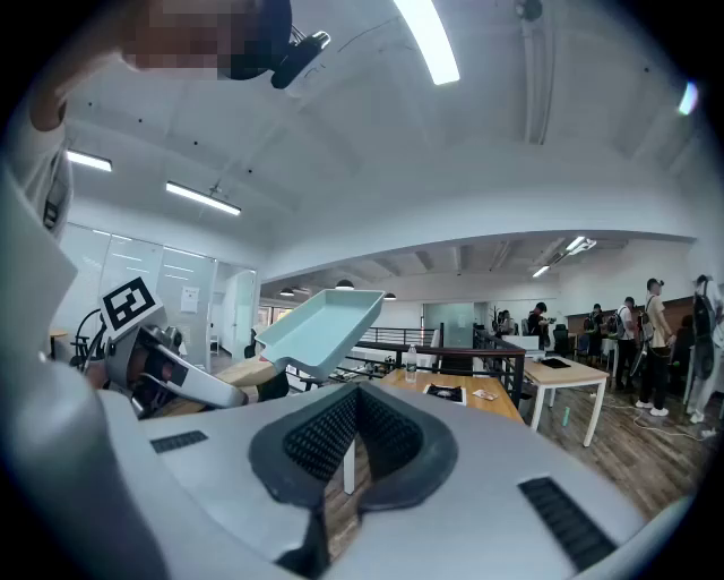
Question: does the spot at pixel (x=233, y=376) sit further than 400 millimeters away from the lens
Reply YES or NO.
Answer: NO

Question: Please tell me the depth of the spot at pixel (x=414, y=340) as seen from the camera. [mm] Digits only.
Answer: 6843

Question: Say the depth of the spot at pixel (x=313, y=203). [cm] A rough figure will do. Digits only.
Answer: 307

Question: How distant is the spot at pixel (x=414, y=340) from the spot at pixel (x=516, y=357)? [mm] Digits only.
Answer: 5844

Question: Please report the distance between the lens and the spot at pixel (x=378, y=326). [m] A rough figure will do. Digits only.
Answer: 7.69

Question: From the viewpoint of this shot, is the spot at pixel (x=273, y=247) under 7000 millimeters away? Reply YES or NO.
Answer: YES

